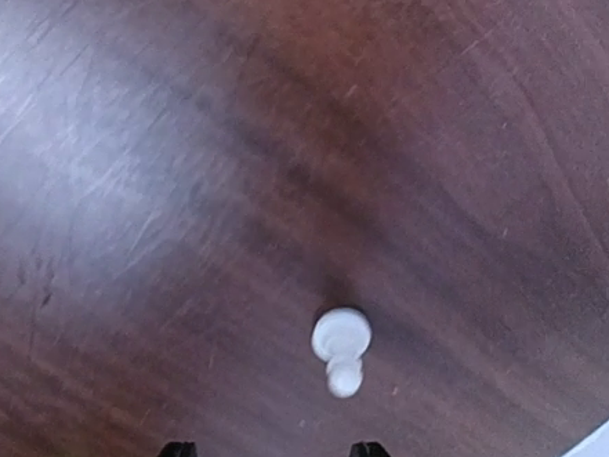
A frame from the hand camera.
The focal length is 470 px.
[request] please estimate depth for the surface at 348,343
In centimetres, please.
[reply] It's 12.6 centimetres away.
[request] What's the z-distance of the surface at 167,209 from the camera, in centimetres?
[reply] 11.4 centimetres.
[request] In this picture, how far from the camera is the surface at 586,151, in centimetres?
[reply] 10.9 centimetres.
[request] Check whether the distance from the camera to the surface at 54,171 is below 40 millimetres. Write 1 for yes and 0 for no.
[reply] 0
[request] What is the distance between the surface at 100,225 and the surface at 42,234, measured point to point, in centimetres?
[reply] Looks like 1.9 centimetres.
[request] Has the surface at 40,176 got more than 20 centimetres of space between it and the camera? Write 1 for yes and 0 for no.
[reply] 0
